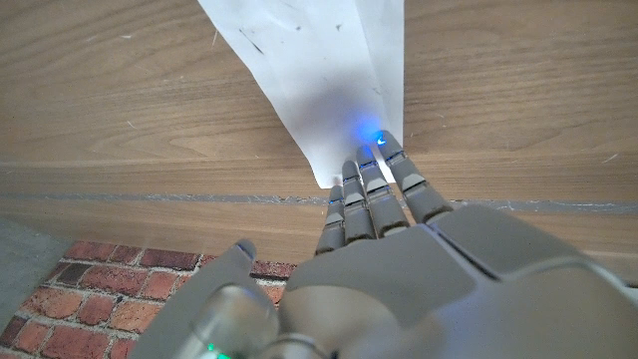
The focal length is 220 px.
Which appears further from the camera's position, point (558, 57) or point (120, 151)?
point (120, 151)

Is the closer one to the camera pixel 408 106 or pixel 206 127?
pixel 408 106

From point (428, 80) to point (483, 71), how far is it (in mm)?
29

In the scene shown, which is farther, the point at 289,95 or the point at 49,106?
the point at 49,106

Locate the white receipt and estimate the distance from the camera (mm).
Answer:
(319, 69), 133 mm

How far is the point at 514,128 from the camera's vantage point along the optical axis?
152 mm

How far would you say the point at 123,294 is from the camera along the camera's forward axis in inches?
22.12

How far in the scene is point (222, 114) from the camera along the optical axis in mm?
187

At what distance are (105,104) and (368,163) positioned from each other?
0.787ft

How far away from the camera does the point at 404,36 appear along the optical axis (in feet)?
0.399

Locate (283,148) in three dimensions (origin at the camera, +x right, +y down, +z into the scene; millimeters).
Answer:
(-28, -32, 206)

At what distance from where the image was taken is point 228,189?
0.934ft

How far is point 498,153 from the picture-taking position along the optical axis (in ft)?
0.557

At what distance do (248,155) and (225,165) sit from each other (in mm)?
38

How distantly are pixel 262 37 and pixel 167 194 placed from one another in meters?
0.283

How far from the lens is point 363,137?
17.4cm

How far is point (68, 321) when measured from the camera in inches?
21.62

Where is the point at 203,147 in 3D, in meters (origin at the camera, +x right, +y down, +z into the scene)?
(-0.112, -0.036, 0.225)
